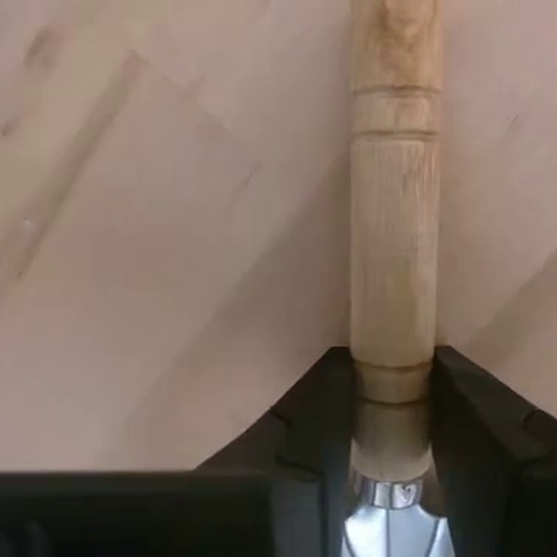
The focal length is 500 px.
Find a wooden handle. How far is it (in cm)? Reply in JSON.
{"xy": [395, 23], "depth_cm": 8.8}
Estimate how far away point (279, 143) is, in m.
0.104
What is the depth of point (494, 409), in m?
0.075
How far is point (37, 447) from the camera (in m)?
0.123
